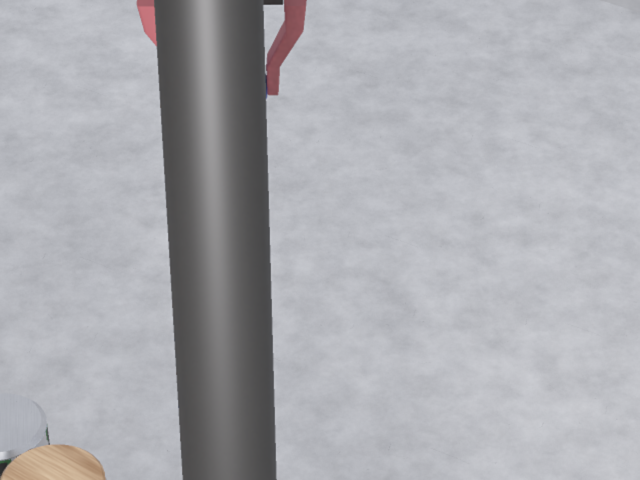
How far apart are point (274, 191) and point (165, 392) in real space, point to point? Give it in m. Roughly 0.54 m.
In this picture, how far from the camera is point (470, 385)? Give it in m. It's roughly 3.00 m from the lens.
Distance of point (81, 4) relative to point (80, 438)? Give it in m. About 1.25 m, straight-line.
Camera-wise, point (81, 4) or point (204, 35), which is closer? Point (204, 35) is nearer the lens.
